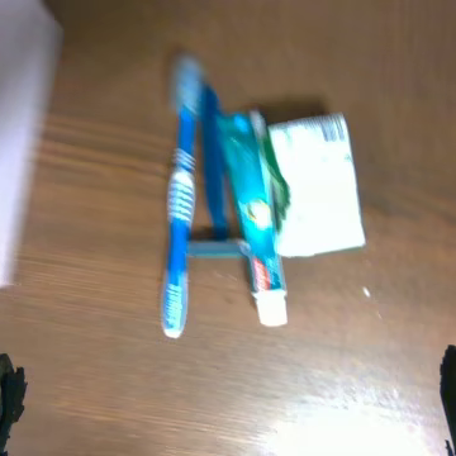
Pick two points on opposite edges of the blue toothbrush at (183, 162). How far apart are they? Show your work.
True span ≈ 20.0 cm
Endpoints: (174, 337), (190, 57)
Span in the image = √((190 − 174)² + (337 − 57)²) = 280 px
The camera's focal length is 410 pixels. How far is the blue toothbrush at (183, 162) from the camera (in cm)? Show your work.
Distance from the camera = focal length × true span ÷ span in the image = 410 × 20.0 ÷ 280 = 29.3 cm
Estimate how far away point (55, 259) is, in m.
0.29
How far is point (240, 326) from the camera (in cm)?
29.5
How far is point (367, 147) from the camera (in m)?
0.30
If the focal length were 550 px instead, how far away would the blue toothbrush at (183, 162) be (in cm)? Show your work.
Distance from the camera = focal length × true span ÷ span in the image = 550 × 20.0 ÷ 280 = 39.3 cm
